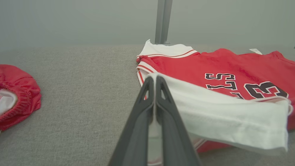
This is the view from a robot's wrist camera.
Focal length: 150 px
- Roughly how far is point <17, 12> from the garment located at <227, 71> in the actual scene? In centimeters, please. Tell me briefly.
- The real-world distance between point <17, 12> and the garment located at <227, 71> is approximately 80.9 centimetres.
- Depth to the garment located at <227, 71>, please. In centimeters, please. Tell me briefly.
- The distance between the lens and the garment located at <227, 71> is 31.2 centimetres.
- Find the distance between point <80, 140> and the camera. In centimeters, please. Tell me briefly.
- From the lens, point <80, 140> is about 18.8 centimetres away.
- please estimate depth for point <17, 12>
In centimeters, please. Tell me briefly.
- Measured from the camera, point <17, 12> is 56.7 centimetres away.
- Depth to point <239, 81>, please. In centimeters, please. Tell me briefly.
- Point <239, 81> sits 28.7 centimetres from the camera.
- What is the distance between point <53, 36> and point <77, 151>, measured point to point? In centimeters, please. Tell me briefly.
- Going straight from point <53, 36> to point <77, 151> covers 65.8 centimetres.
